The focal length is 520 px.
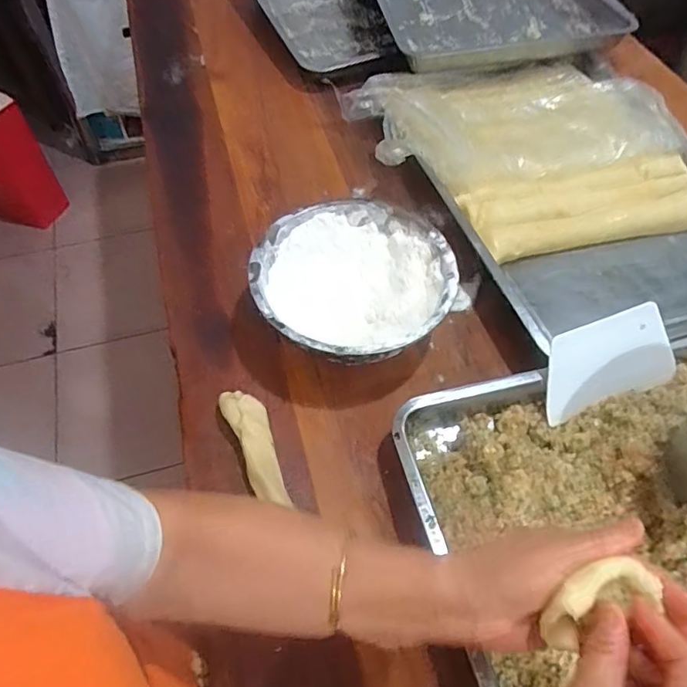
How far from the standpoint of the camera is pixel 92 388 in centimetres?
142.2

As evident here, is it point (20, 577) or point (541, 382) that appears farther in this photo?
point (541, 382)

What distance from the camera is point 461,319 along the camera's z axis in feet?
2.089

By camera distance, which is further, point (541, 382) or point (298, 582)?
point (541, 382)

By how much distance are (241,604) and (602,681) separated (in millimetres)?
214

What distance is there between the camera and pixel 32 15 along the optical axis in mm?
1506

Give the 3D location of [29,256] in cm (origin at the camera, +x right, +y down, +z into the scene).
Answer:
(-100.4, -27.7, 166.9)

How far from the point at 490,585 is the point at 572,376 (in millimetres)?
288

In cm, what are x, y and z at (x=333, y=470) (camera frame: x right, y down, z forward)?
(-1.1, 12.9, 52.9)

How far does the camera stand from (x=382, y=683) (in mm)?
425

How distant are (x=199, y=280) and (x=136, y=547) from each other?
1.474ft

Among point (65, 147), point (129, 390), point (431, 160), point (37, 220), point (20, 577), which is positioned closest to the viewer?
point (20, 577)

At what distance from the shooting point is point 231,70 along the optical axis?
0.948m

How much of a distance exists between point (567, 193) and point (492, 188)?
0.107m

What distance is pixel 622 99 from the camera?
2.672 feet

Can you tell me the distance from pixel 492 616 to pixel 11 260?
1846mm

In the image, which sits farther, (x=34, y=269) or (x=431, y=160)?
(x=34, y=269)

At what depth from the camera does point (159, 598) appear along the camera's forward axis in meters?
0.332

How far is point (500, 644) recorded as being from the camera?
326 millimetres

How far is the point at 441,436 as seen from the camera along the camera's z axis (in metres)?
0.551

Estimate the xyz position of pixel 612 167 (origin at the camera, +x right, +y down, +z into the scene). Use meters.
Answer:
(0.372, -0.244, 0.741)

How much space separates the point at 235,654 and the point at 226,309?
380 millimetres

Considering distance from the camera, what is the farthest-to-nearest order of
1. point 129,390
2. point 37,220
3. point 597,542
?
1. point 37,220
2. point 129,390
3. point 597,542
